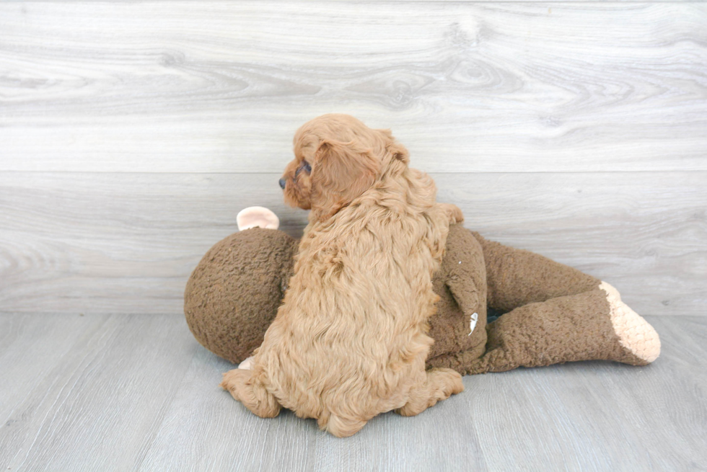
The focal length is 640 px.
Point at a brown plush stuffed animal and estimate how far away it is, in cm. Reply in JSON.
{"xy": [462, 308], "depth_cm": 61.7}
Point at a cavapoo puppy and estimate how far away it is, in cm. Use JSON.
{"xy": [353, 285], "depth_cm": 55.5}
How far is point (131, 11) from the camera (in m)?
0.694
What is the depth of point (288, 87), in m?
0.704
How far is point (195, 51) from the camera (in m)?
0.700
